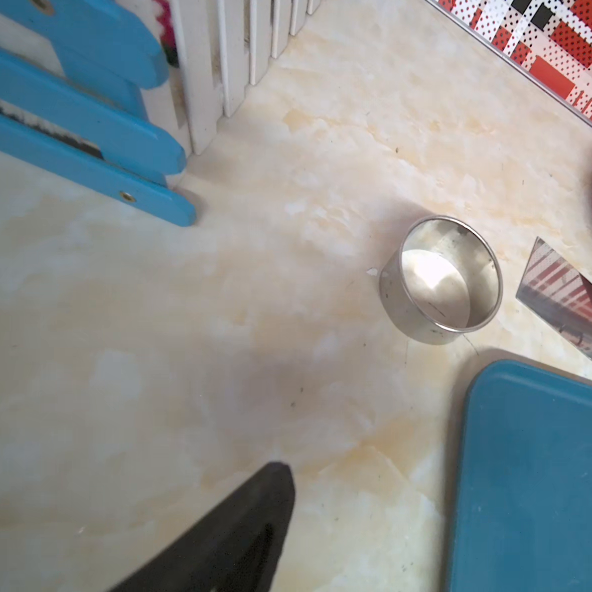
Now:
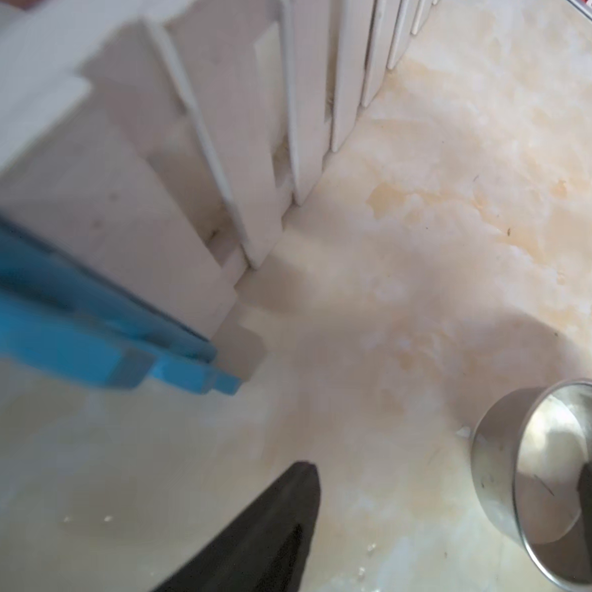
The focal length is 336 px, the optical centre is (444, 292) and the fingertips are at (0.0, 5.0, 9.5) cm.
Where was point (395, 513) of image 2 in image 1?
[323, 317]
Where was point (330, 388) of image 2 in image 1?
[264, 235]
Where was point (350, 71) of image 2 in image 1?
[260, 21]
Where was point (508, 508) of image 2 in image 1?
[403, 300]
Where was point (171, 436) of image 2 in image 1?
[141, 253]
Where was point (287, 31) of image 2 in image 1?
out of view
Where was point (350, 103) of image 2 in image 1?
[263, 49]
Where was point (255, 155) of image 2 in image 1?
[201, 50]
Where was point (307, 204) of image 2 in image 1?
[234, 117]
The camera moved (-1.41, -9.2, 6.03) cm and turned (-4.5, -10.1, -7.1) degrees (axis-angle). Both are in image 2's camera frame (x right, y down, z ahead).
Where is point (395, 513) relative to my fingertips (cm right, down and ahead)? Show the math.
In image 1: (323, 317)
Lens distortion: small
With the camera's turn undone = (323, 317) rotated by (4.5, 10.1, 7.1) degrees = (386, 279)
Disparity in y = 279 - 513 = -234 px
Pixels from centre = 279 - 292 = -13 px
Depth = (focal length * move down - pixels from centre * move ahead) / disparity = (336 * (-9.2) - (-13) * 6.03) / (-234) = (-3091.2 - (-78.39)) / (-234) = -3012.81 / (-234) = 12.9 cm
Right of the camera: about -1.9 cm
Down from the camera: about 8.0 cm
From the fingertips = (right, down, depth) - fingertips = (-1.9, 8.0, 12.9) - (0.0, 5.0, 9.5) = (-1.9, 3.0, 3.4) cm
Between the fingers? no
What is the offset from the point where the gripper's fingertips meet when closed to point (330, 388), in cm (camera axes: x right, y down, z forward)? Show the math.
In image 1: (264, 235)
Lens distortion: small
With the camera's turn undone = (264, 235) rotated by (4.5, 10.1, 7.1) degrees = (341, 195)
Disparity in y = 195 - 388 = -193 px
Pixels from centre = 195 - 292 = -97 px
Depth = (focal length * move down - pixels from centre * move ahead) / disparity = (336 * (-9.2) - (-97) * 6.03) / (-193) = (-3091.2 - (-584.91)) / (-193) = -2506.29 / (-193) = 13.0 cm
Right of the camera: about -4.4 cm
Down from the camera: about 3.5 cm
From the fingertips = (right, down, depth) - fingertips = (-4.4, 3.5, 13.0) - (0.0, 5.0, 9.5) = (-4.4, -1.5, 3.5) cm
Between the fingers? no
